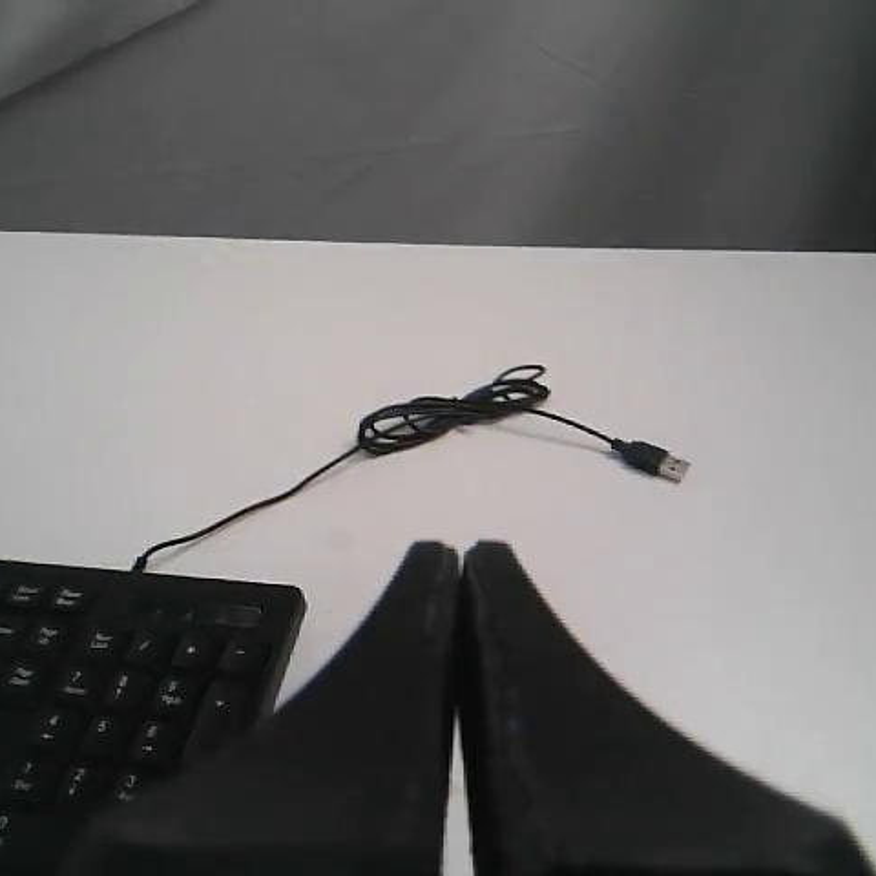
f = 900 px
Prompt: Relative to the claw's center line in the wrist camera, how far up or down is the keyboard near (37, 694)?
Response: Down: 15.4 cm

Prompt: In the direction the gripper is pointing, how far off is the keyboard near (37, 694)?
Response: 18.9 cm

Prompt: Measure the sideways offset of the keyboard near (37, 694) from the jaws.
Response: Left: 15.7 cm

